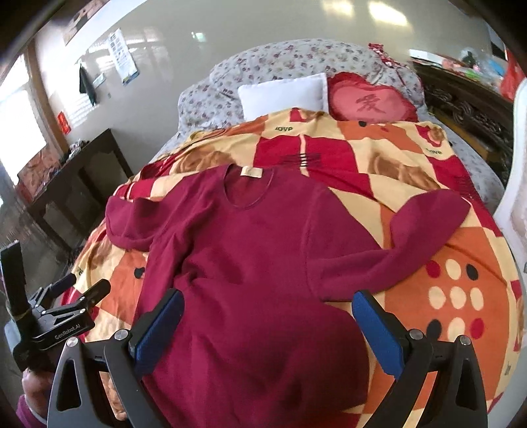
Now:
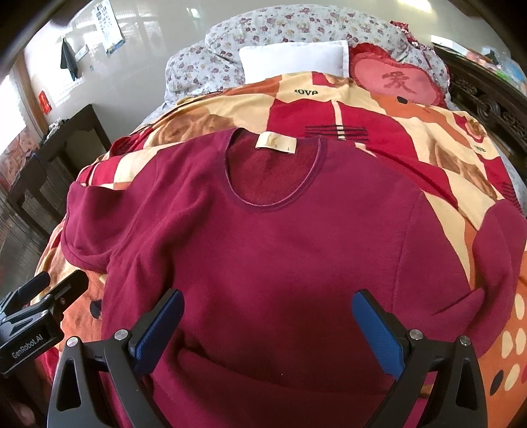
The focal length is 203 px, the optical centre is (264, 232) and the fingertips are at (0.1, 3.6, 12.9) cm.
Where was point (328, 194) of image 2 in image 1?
[275, 198]
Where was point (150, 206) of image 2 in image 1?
[179, 210]
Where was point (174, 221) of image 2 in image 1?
[195, 217]
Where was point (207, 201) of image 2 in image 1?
[214, 205]
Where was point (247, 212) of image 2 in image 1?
[236, 210]
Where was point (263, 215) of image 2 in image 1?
[244, 212]
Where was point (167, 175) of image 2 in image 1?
[190, 192]
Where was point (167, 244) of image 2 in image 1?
[190, 229]
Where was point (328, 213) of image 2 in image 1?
[275, 208]
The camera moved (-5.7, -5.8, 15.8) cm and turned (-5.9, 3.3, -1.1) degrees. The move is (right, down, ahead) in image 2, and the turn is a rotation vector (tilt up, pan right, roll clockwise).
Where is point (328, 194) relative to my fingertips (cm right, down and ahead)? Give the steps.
Same point in image 1: (275, 198)
Lens distortion: small
Without the rotation = (275, 198) rotated by (5.9, -3.3, 1.1) degrees = (264, 176)
Parallax in x = 264 − 328 = -64 px
Pixels from centre = 264 − 264 = 0 px
Depth = (focal length × move right − pixels from centre × move ahead) ÷ parallax = (203 × (-5.7) − 0 × 15.8) ÷ (-64) = (-1157.1 − 0) ÷ (-64) = -1157.1 ÷ (-64) = 18.1 cm
Right of the camera ≈ 6.0 cm
Down from the camera ≈ -3.5 cm
From the fingertips = (right, down, depth) − fingertips = (6.0, -3.5, 18.1) − (0.1, 3.6, 12.9) = (5.9, -7.1, 5.2) cm
Between the fingers? no
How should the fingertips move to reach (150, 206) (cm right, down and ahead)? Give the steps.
Same point in image 1: (179, 210)
Lens distortion: noticeable, but triangulation still works here
Without the rotation = (179, 210) rotated by (5.9, -3.3, 1.1) degrees = (164, 186)
Parallax in y = 186 − 206 = -20 px
Pixels from centre = 186 − 232 = -46 px
Depth = (focal length × move down − pixels from centre × move ahead) ÷ parallax = (203 × (-5.8) − (-46) × 15.8) ÷ (-20) = (-1177.4 − (-726.8)) ÷ (-20) = -450.6 ÷ (-20) = 22.5 cm
Right of the camera ≈ -14.4 cm
Down from the camera ≈ -3.3 cm
From the fingertips = (right, down, depth) − fingertips = (-14.4, -3.3, 22.5) − (0.1, 3.6, 12.9) = (-14.5, -6.9, 9.6) cm
Between the fingers? no
